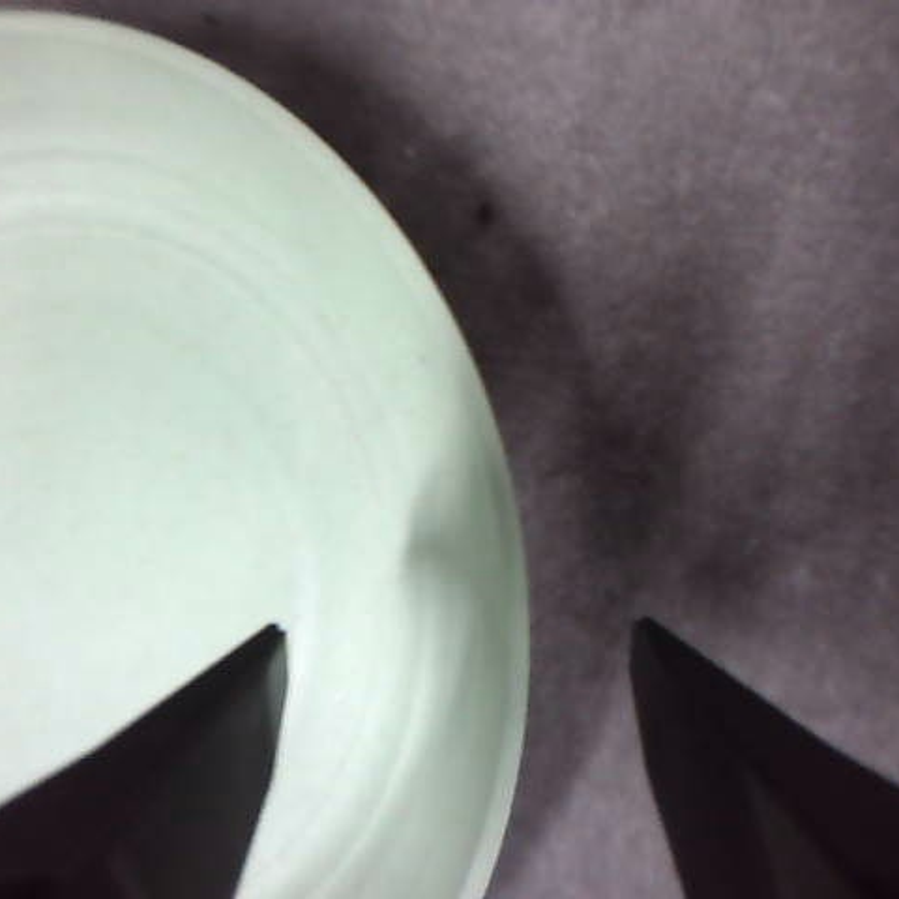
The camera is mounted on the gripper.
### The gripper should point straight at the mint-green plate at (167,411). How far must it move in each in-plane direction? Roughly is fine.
left by 6 centimetres / up by 2 centimetres

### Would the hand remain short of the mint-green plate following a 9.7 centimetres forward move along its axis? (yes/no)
no

